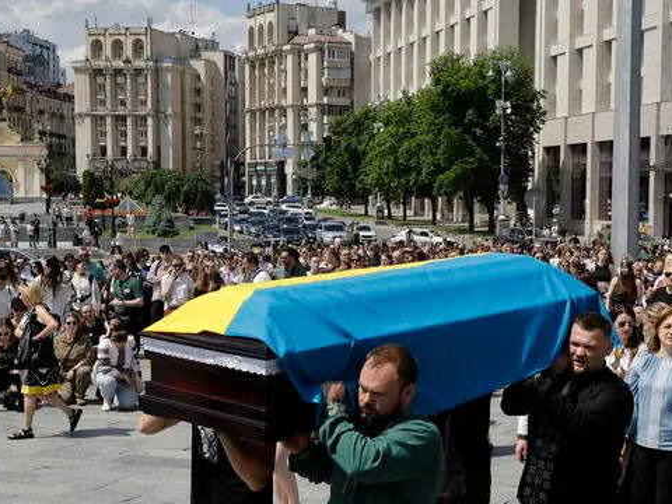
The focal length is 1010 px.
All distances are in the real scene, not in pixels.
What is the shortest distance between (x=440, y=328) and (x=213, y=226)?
211ft

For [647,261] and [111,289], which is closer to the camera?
[111,289]

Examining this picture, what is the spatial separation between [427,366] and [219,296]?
1.19 m

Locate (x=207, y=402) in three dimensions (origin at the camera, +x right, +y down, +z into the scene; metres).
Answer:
(-0.64, 0.76, 5.10)

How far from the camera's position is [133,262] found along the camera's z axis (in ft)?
58.9

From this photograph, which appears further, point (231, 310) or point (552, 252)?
point (552, 252)

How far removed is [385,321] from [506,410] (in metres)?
0.90

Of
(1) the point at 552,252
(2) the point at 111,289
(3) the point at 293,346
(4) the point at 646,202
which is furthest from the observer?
(4) the point at 646,202

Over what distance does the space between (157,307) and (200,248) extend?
45.5 feet

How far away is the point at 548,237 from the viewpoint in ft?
161

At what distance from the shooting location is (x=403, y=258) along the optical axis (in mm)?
18070

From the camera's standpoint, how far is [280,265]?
18070 mm

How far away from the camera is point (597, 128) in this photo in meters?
55.5

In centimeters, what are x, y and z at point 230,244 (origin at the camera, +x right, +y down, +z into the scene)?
(-397, -29, 3806)

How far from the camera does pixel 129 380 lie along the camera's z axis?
13.2 metres

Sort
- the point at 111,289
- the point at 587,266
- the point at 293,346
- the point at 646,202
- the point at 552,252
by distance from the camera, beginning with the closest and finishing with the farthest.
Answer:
the point at 293,346 < the point at 111,289 < the point at 587,266 < the point at 552,252 < the point at 646,202

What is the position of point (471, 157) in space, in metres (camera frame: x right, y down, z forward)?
(7.60, -5.32, 56.98)

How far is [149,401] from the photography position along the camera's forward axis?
18.0 feet

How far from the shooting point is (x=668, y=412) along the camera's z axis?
19.8 feet

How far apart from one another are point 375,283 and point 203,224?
6578 centimetres

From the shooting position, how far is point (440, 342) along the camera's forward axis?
217 inches

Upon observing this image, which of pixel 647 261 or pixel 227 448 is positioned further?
pixel 647 261

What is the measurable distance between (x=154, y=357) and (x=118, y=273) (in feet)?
37.6
